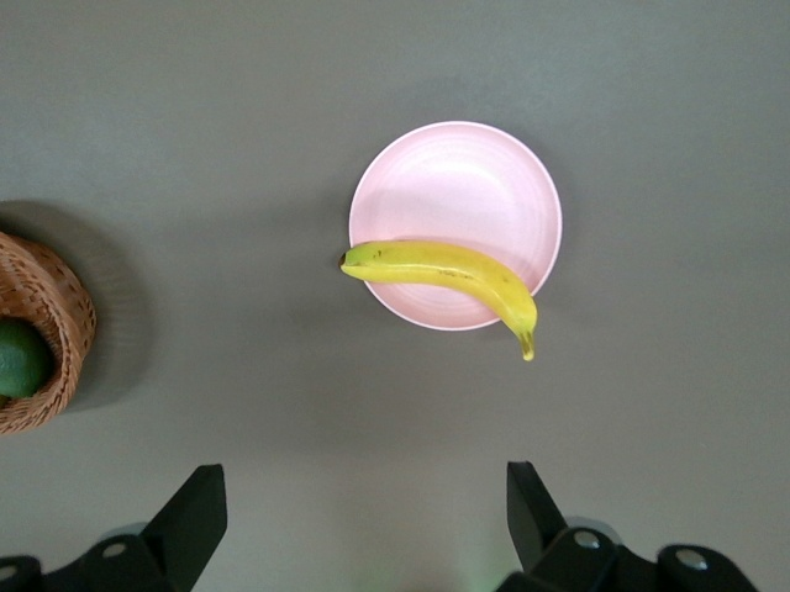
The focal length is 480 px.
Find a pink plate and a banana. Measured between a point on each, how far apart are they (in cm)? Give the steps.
Pink plate: pixel (453, 181), depth ~ 45.0 cm
Banana: pixel (464, 270), depth ~ 43.9 cm
Difference across the image ~ 8.5 cm
Depth difference = 45.0 - 43.9 = 1.1 cm
Total distance = sqrt(difference across the image**2 + depth difference**2) = sqrt(8.5**2 + 1.1**2) = 8.6 cm
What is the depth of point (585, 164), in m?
0.441
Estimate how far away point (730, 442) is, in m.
0.517
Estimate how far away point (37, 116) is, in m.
0.472
